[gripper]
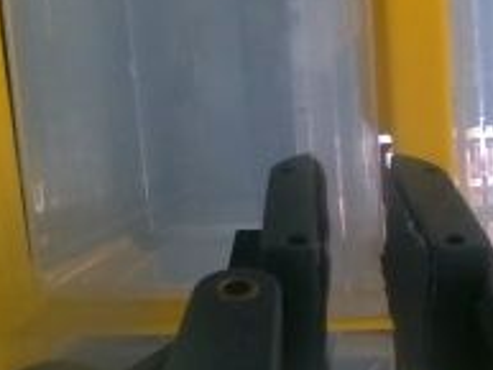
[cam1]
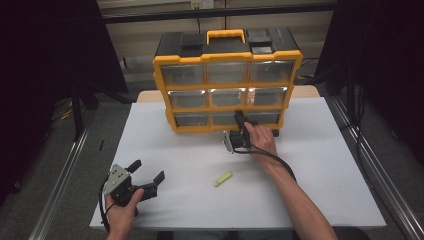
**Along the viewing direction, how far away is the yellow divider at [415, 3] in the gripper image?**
Around 8 cm

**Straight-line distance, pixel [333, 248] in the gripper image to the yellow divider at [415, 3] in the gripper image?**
Around 4 cm

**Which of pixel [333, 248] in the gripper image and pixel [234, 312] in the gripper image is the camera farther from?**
Pixel [333, 248] in the gripper image

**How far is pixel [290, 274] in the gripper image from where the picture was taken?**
Around 8 cm

